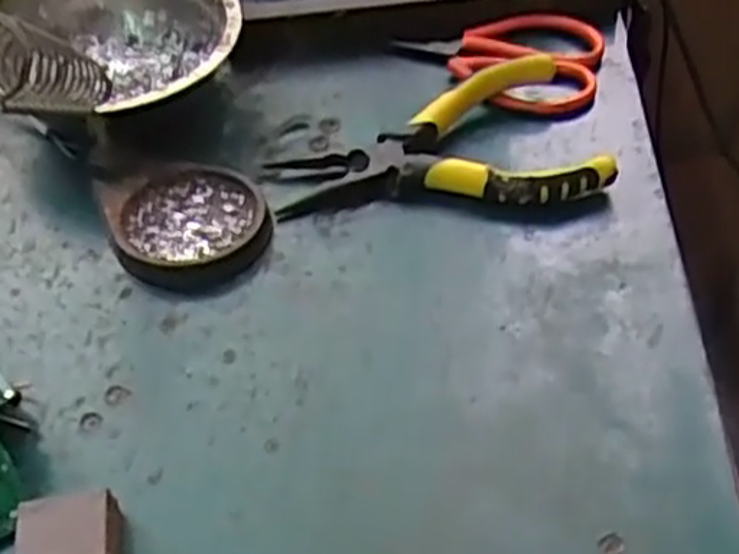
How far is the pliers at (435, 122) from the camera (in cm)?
42.4
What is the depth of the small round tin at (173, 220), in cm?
40.0
